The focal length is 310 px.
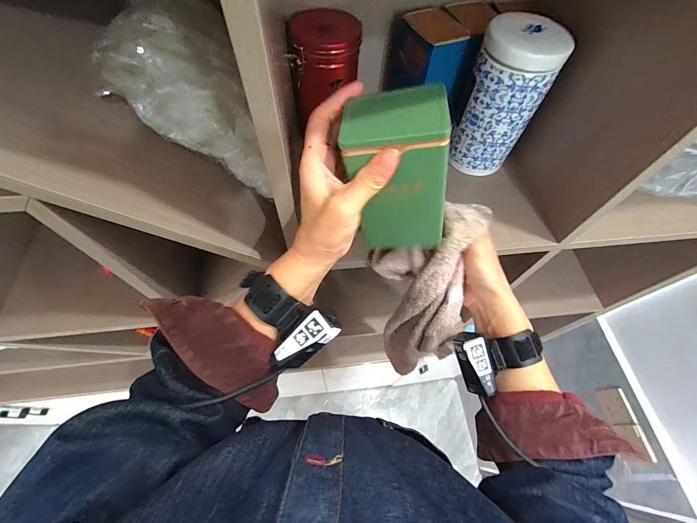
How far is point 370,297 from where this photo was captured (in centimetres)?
75.6

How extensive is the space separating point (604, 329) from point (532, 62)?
0.856m

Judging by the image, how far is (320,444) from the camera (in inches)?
10.25

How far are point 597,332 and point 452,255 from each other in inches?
34.48

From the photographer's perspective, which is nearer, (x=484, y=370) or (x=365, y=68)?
(x=484, y=370)

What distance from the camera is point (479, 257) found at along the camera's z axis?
0.341 meters

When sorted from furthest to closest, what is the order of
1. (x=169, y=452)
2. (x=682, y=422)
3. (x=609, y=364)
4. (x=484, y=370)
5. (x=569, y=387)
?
(x=569, y=387) → (x=609, y=364) → (x=682, y=422) → (x=484, y=370) → (x=169, y=452)

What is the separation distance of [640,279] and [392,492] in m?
0.843

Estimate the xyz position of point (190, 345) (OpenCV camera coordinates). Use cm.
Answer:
(-14.2, 7.6, 27.9)

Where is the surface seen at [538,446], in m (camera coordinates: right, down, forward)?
(0.191, 0.186, 0.313)

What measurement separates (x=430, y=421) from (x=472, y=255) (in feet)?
6.053

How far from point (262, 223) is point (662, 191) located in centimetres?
61.1

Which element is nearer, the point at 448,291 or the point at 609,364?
the point at 448,291

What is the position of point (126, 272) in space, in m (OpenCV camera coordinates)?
(-0.267, 0.013, 0.374)

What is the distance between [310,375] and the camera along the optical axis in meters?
1.787

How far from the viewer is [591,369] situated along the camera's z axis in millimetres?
937

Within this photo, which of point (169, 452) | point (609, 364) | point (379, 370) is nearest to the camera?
point (169, 452)

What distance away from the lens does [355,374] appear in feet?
5.793

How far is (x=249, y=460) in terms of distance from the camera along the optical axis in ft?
0.838

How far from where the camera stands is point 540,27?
1.210ft

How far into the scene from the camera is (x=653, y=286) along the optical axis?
707mm

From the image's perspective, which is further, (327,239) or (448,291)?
(448,291)

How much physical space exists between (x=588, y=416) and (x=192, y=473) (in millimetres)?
368
